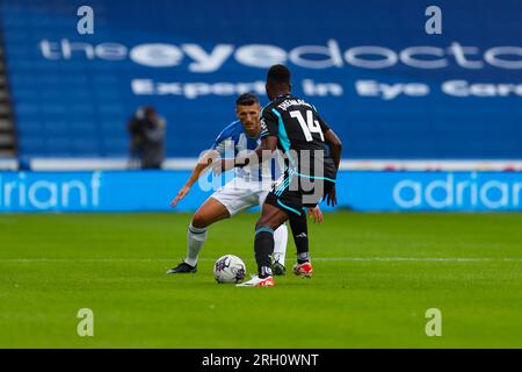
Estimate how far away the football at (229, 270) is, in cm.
1158.6
